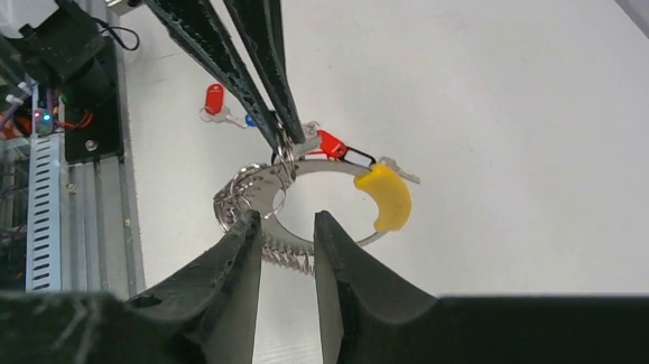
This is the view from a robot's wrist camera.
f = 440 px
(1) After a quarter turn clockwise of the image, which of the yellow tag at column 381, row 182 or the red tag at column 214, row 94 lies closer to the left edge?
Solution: The yellow tag.
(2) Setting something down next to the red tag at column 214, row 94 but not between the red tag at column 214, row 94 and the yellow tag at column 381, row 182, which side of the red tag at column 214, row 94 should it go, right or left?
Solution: Left.
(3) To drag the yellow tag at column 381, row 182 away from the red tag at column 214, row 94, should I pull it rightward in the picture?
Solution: Yes.
